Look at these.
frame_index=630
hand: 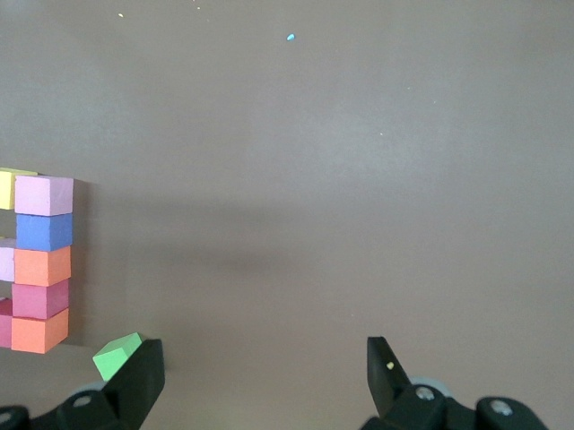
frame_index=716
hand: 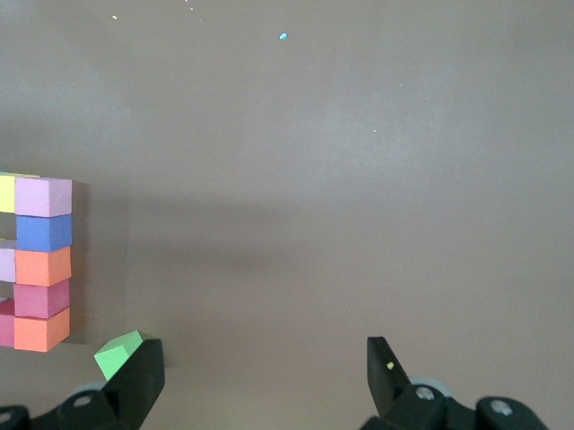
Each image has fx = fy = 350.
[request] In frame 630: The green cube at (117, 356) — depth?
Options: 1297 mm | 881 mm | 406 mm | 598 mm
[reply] 598 mm
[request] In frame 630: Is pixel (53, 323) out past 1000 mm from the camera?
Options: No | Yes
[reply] No
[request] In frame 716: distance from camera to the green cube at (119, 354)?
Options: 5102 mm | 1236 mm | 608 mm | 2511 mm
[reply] 608 mm
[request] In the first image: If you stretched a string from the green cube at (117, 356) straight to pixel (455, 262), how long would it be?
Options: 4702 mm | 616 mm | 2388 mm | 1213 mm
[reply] 616 mm
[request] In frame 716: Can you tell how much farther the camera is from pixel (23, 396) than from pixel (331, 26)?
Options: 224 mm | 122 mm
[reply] 122 mm
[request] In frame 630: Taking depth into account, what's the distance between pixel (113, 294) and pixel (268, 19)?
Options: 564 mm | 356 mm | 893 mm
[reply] 564 mm
